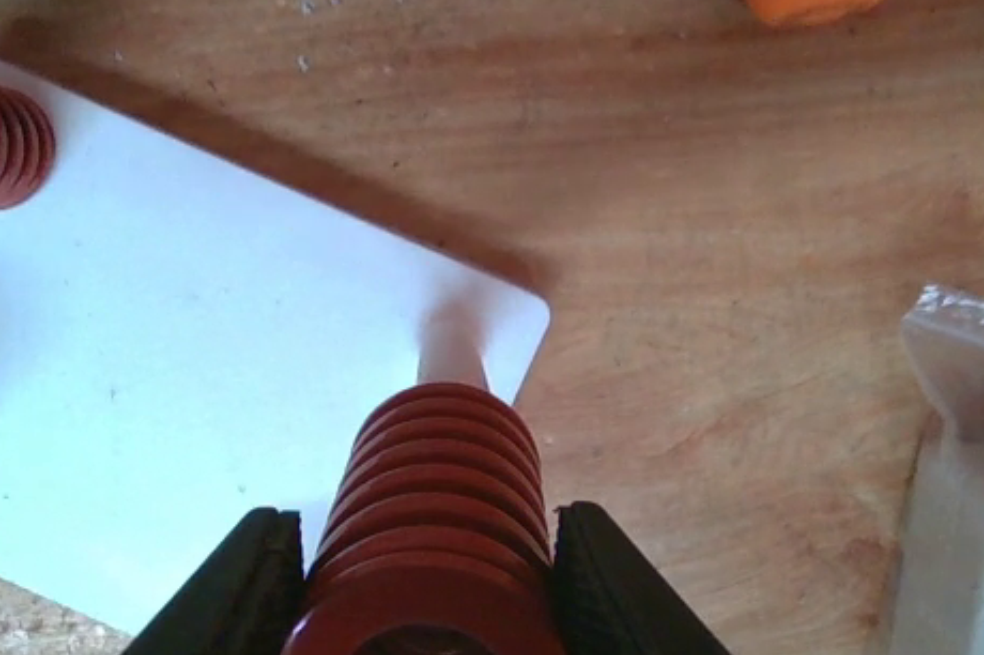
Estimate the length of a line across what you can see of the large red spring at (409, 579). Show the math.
Physical size ≈ 2.5 cm
Edge pixels: (309, 579), (546, 579)
Apparent size = 546 − 309 = 237 px
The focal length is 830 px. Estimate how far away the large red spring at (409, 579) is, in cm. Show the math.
Depth = focal length × physical size ÷ apparent size = 830 × 2.5 ÷ 237 = 8.8 cm
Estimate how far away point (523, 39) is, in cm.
21.2
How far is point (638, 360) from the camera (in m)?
0.217
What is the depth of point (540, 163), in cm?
21.4
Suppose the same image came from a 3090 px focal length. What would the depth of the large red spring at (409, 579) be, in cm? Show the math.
Depth = focal length × physical size ÷ apparent size = 3090 × 2.5 ÷ 237 = 32.6 cm
